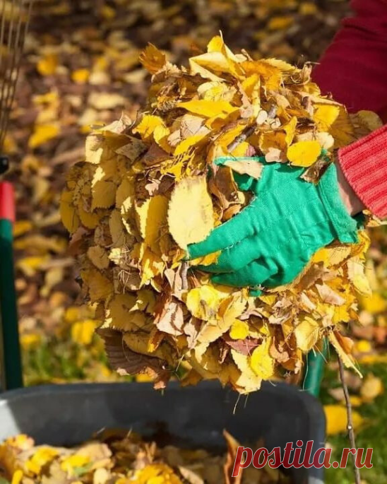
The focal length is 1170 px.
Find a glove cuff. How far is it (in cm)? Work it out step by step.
Pixel: (337, 207)
Edge pixels: (324, 173), (349, 243)
Span in pixels = √((349 - 324)² + (243 - 173)²) = 74 px
Real span ≈ 9.1 cm
Distance from the camera = focal length · real span / span in pixels = 1170 · 9.1 / 74 = 143.9 cm
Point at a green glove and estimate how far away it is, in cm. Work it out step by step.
Pixel: (276, 227)
Edge pixels: (203, 270), (338, 189)
Span in pixels = √((338 - 203)² + (270 - 189)²) = 157 px
Real span ≈ 19.1 cm
Distance from the camera = focal length · real span / span in pixels = 1170 · 19.1 / 157 = 142.3 cm
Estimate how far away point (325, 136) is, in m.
1.466
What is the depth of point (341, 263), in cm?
148.7
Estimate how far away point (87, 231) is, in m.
1.550
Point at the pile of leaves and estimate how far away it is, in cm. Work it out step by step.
Pixel: (194, 197)
Edge pixels: (197, 381), (219, 36)
Span in pixels = √((219 - 197)² + (381 - 36)²) = 346 px
Real span ≈ 43.5 cm
Distance from the camera = focal length · real span / span in pixels = 1170 · 43.5 / 346 = 147.1 cm
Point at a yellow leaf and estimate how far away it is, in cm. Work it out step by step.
Pixel: (191, 211)
Edge pixels: (186, 249), (194, 177)
Span in pixels = √((194 - 186)² + (249 - 177)²) = 72 px
Real span ≈ 8.6 cm
Distance from the camera = focal length · real span / span in pixels = 1170 · 8.6 / 72 = 139.8 cm
